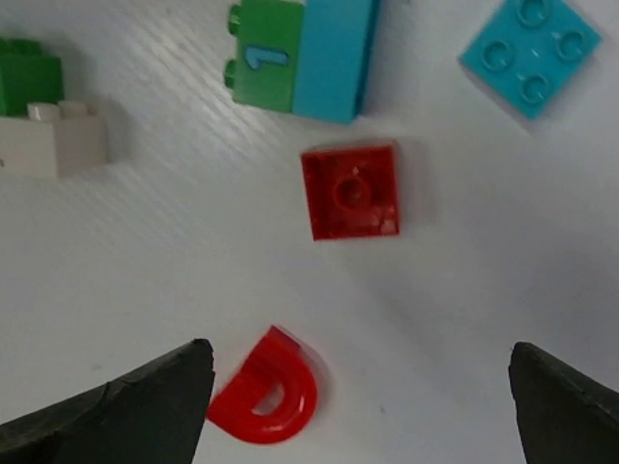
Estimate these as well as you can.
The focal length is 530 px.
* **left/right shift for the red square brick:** 4 millimeters left
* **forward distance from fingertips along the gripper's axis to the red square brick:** 63 millimeters
